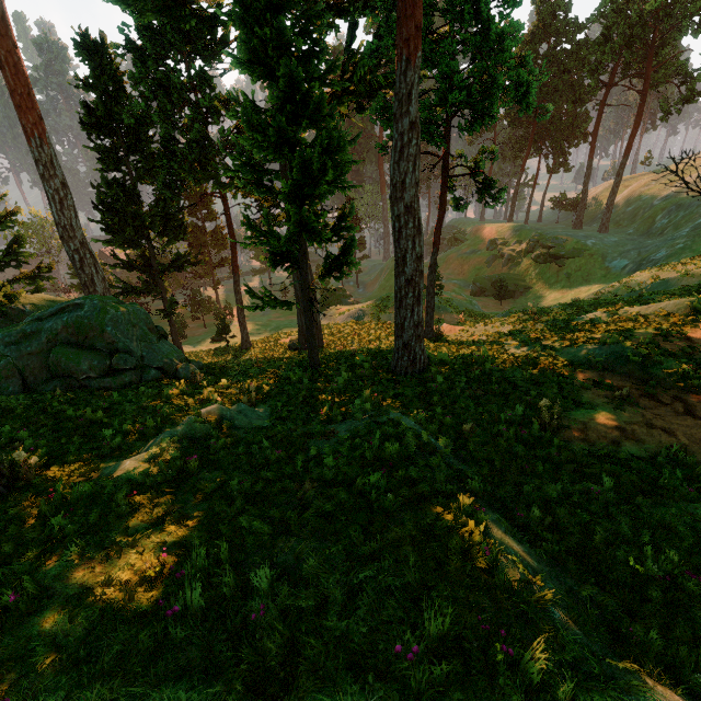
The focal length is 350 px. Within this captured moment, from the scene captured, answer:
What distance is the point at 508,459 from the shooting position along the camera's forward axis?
6.52 m

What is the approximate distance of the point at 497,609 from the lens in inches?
125

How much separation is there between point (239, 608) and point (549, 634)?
2.71 m

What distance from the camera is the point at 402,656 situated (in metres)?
2.57

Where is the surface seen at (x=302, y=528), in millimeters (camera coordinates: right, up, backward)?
(-568, -2122, -4180)

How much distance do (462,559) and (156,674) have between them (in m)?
2.91

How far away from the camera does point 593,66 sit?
38.8 meters

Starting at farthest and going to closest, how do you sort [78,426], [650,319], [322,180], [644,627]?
[650,319] → [322,180] → [78,426] → [644,627]

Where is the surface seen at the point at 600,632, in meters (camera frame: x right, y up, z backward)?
(2.39, -2.70, -3.35)

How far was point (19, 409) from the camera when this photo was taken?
33.7 ft

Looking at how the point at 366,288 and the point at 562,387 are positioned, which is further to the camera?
the point at 366,288

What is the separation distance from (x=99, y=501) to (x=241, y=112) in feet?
34.3

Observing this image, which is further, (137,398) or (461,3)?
(461,3)

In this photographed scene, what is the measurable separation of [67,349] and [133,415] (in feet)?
22.1

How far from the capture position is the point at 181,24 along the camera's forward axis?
21.8 meters

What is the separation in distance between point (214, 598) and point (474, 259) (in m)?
57.7

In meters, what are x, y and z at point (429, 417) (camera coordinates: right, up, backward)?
(1.85, -1.57, -8.15)

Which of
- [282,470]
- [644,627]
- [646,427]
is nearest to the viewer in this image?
[644,627]

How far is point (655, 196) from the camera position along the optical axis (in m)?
49.1

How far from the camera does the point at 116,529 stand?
14.9 feet

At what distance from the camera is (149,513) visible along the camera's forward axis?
15.9ft

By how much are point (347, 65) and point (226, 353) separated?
81.0 ft

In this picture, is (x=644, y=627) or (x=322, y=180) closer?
(x=644, y=627)
